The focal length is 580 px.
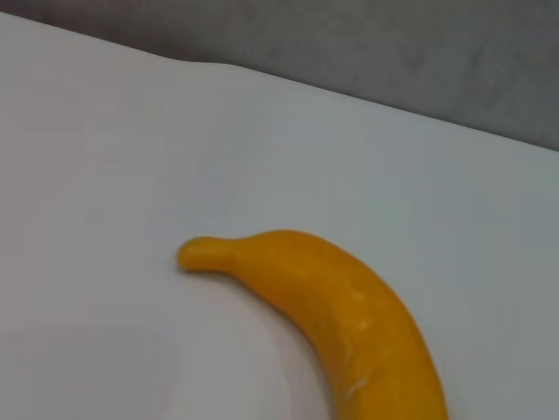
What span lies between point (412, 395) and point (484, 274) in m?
0.151

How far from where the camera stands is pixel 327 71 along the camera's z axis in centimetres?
49.7

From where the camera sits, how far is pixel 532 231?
1.322ft

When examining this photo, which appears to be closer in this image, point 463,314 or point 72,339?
point 72,339

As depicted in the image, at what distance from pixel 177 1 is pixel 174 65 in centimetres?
5.3

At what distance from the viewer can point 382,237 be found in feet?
1.172

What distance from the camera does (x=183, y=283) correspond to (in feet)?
0.943

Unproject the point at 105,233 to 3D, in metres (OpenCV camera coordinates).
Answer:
(-0.090, 0.012, 0.304)

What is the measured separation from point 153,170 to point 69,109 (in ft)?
0.277

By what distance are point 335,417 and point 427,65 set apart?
32.6 centimetres

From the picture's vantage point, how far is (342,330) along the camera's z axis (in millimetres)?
247

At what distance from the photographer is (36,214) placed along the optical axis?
303 millimetres

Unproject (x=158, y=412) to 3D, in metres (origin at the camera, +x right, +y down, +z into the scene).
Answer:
(-0.047, 0.078, 0.227)

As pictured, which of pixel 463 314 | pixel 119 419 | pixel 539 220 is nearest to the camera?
pixel 119 419

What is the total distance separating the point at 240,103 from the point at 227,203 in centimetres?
13.5

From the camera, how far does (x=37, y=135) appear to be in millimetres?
361

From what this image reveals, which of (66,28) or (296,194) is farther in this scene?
(66,28)

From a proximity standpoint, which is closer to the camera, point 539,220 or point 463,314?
point 463,314

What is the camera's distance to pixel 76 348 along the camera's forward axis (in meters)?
0.243

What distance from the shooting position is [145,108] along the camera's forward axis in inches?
16.50

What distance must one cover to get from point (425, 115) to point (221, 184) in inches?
9.03

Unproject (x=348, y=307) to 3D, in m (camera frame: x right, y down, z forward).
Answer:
(0.030, 0.042, 0.253)

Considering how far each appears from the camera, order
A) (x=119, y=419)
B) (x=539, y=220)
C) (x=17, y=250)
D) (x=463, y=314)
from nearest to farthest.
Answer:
(x=119, y=419), (x=17, y=250), (x=463, y=314), (x=539, y=220)
